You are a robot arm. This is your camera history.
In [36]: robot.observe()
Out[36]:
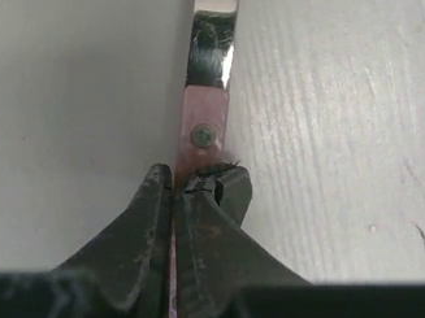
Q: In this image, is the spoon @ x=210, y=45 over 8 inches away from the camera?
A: No
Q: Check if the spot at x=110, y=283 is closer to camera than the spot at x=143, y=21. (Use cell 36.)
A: Yes
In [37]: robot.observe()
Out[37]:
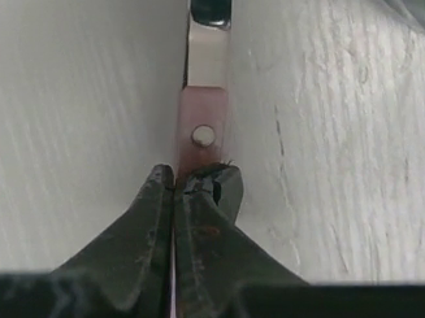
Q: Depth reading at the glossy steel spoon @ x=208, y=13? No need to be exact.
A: The depth of the glossy steel spoon @ x=208, y=13 is 6 inches.
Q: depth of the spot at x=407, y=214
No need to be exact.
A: The spot at x=407, y=214 sits 6 inches from the camera.
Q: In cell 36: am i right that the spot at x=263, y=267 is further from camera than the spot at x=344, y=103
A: No
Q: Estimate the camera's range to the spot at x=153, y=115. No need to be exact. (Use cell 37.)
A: The spot at x=153, y=115 sits 6 inches from the camera.
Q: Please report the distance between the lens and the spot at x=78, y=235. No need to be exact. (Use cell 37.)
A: The estimated depth of the spot at x=78, y=235 from the camera is 7 inches.
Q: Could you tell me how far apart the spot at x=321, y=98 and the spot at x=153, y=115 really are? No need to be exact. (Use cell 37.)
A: As the crow flies, the spot at x=321, y=98 to the spot at x=153, y=115 is 2 inches.
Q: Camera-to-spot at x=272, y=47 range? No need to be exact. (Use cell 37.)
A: The depth of the spot at x=272, y=47 is 6 inches.
